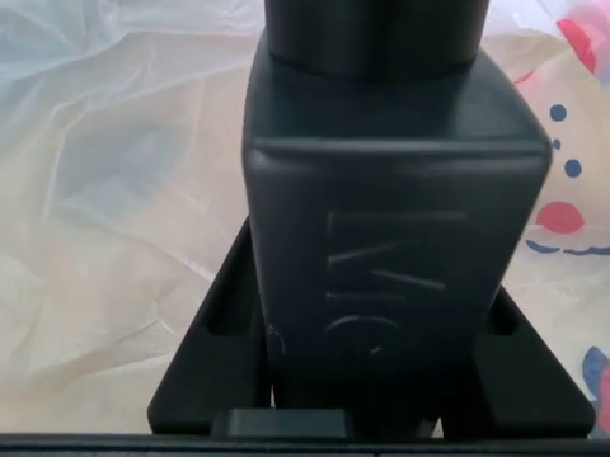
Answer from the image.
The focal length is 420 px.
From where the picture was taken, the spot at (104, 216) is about 145 millimeters away.
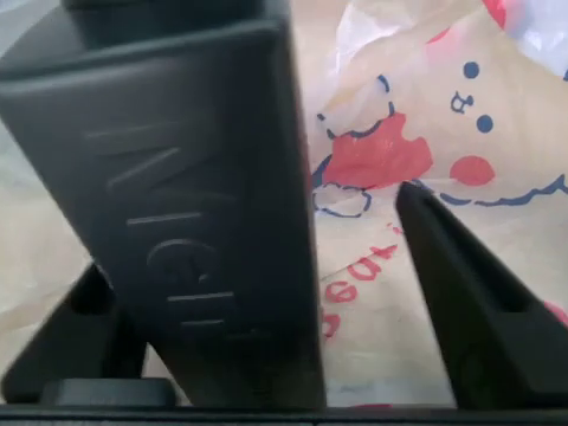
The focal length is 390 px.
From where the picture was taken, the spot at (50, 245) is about 130 millimeters away.
